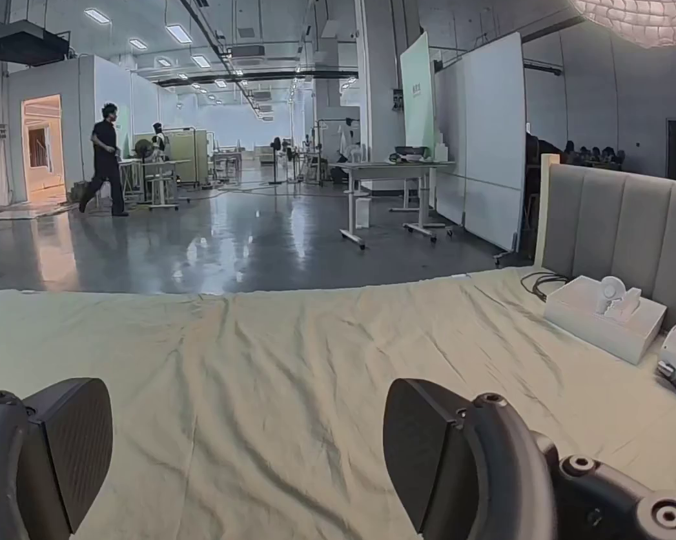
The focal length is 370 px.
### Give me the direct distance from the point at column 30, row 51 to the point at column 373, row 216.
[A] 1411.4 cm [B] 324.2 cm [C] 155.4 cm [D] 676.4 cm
[D] 676.4 cm

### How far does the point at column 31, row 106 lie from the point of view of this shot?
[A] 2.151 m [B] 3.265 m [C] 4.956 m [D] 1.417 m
[C] 4.956 m

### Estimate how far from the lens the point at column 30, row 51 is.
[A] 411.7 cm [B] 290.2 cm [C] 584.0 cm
[A] 411.7 cm

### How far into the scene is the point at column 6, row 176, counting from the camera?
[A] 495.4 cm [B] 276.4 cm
[A] 495.4 cm

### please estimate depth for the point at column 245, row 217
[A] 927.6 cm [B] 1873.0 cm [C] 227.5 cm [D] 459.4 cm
[D] 459.4 cm

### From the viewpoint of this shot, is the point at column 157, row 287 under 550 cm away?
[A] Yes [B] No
[A] Yes

